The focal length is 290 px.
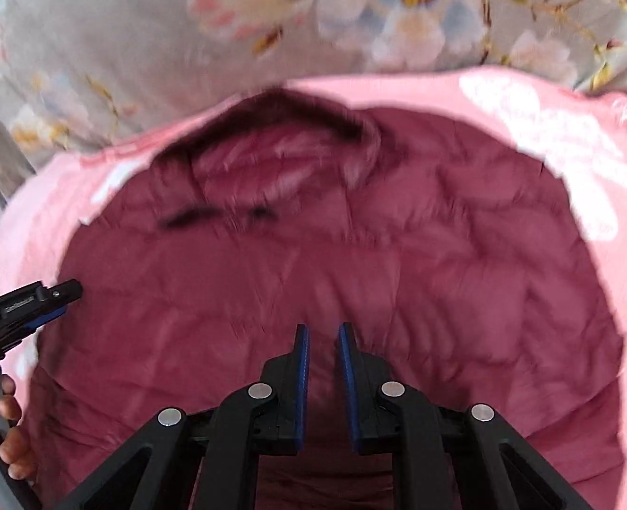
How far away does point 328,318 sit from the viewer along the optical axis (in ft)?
0.477

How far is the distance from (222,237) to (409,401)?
180 mm

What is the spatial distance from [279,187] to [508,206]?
169 mm

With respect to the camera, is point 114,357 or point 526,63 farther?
point 526,63

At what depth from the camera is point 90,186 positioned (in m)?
0.391

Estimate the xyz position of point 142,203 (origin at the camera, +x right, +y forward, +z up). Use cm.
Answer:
(-18.6, 27.6, 5.7)

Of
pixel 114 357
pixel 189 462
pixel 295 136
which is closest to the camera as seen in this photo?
pixel 189 462

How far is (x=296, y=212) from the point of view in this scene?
0.195 meters

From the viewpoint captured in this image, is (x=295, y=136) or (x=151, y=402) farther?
(x=295, y=136)

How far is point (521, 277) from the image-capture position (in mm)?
125

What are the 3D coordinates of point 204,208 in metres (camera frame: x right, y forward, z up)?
(-0.093, 0.236, 0.040)

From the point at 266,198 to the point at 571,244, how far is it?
8.64 inches

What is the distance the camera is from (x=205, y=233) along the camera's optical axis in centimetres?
22.2

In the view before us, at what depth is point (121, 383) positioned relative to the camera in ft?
0.493

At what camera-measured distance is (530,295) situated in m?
0.118

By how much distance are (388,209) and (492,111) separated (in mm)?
220

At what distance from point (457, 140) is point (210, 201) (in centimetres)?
20.8

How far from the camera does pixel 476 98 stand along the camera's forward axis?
273mm

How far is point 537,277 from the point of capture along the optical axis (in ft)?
0.402

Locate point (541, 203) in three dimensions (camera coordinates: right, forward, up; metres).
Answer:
(0.146, 0.145, 0.035)

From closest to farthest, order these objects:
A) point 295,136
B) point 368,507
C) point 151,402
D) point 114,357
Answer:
1. point 368,507
2. point 151,402
3. point 114,357
4. point 295,136

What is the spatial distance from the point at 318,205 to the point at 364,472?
156 millimetres

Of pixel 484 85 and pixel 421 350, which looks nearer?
pixel 421 350
